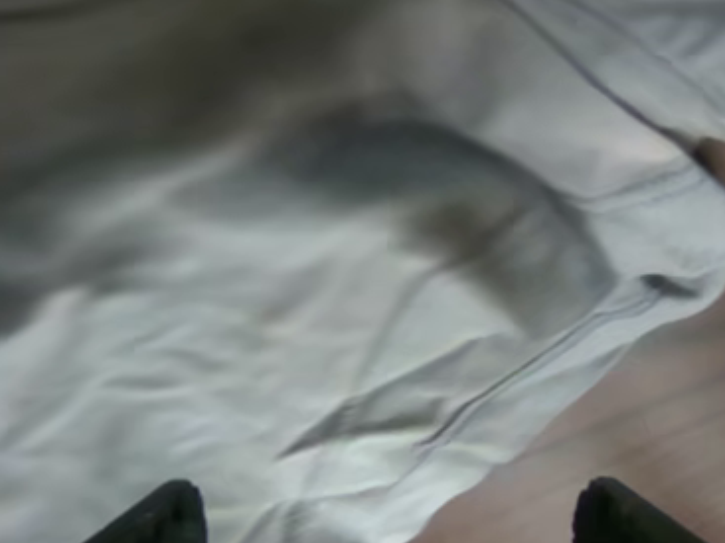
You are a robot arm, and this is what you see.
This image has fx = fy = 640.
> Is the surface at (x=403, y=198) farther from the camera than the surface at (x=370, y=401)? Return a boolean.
false
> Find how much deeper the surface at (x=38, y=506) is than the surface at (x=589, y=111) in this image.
approximately 2.8 centimeters
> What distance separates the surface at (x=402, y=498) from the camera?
approximately 16.4 centimeters
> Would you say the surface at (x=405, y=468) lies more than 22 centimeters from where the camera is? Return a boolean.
false
